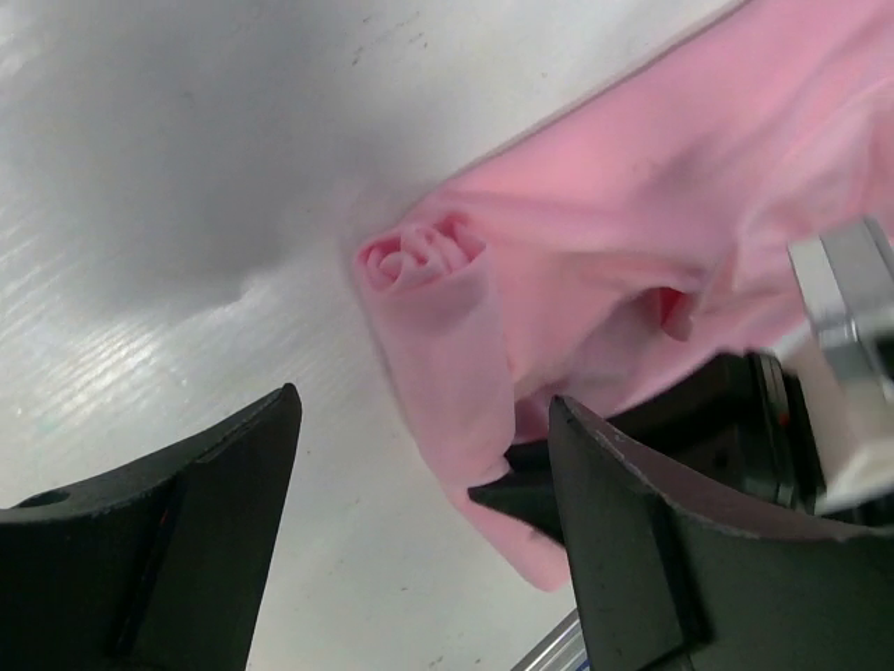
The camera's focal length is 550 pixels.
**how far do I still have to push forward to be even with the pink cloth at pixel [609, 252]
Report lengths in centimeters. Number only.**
9.9

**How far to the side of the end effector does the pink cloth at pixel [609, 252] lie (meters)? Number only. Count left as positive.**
-0.076

